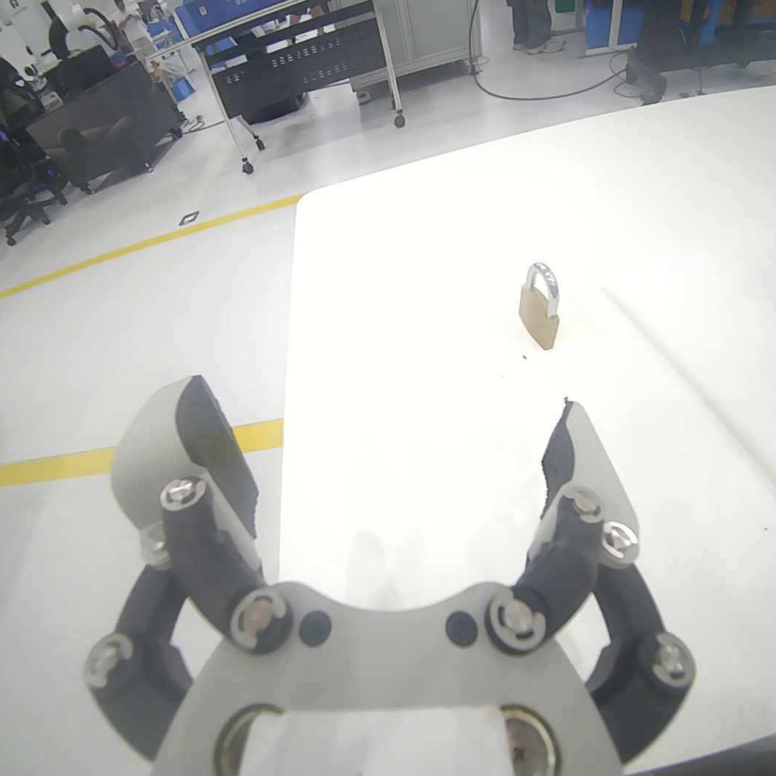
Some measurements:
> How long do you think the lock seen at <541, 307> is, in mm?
64 millimeters
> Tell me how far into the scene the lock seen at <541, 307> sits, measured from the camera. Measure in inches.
10.2 inches
